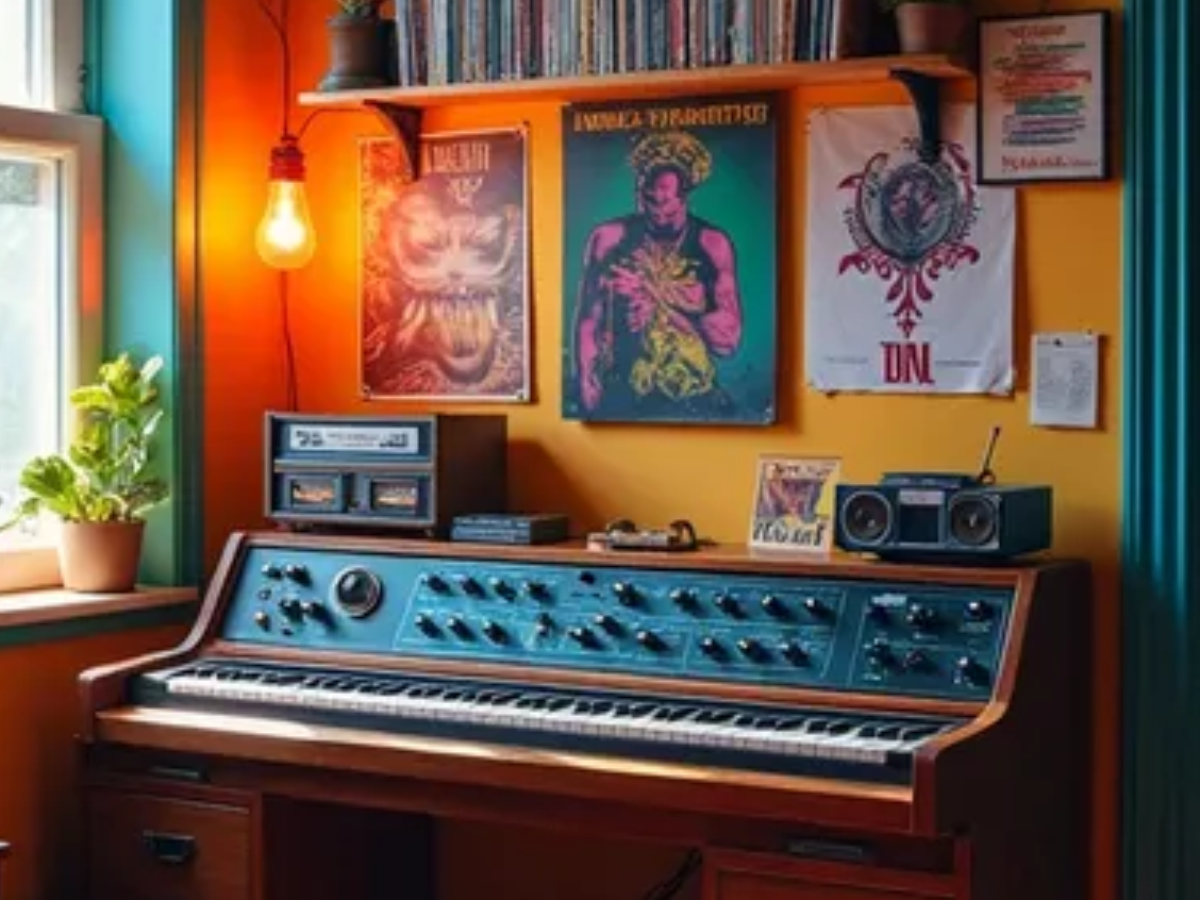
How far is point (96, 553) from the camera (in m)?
4.289
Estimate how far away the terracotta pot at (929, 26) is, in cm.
378.5
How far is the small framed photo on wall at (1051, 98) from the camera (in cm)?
383.2
